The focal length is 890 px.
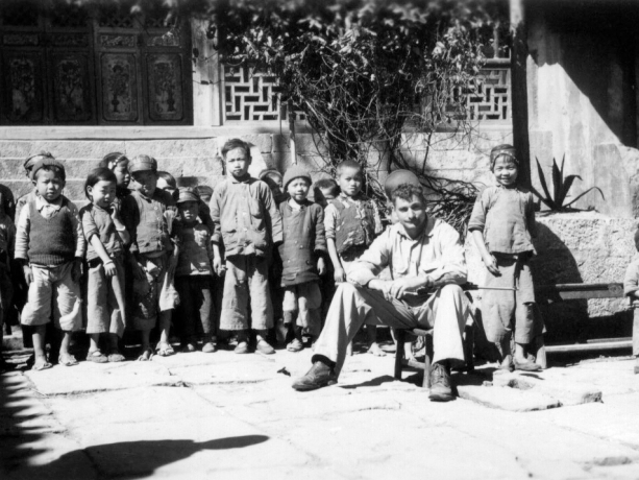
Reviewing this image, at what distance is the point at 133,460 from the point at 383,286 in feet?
6.54

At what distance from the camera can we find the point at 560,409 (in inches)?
188

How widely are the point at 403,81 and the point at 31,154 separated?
3.83 m

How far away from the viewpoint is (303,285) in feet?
22.9

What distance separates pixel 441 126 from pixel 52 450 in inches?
231

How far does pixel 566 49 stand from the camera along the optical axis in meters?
8.14

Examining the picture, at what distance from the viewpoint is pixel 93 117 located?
1116cm

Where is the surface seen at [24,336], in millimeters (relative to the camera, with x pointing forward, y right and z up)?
(6556, -2165, -708)

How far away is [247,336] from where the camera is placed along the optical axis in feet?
22.9

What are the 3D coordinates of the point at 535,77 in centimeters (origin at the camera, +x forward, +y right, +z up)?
(988, 238, 179)

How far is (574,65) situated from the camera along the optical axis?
26.7ft

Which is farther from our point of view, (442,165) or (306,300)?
(442,165)

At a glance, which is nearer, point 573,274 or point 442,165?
point 573,274

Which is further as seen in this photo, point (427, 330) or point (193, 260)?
point (193, 260)

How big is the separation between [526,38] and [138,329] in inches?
180

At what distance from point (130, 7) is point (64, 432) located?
6.73 m

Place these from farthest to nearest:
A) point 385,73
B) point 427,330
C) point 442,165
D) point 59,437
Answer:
point 442,165 → point 385,73 → point 427,330 → point 59,437

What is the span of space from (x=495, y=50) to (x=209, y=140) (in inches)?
137

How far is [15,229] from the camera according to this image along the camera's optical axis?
6458 mm

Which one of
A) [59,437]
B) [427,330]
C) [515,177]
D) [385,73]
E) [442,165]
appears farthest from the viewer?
[442,165]

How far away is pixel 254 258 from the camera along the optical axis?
693cm

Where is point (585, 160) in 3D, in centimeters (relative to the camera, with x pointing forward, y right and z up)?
(809, 241, 72)

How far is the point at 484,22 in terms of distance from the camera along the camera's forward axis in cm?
793
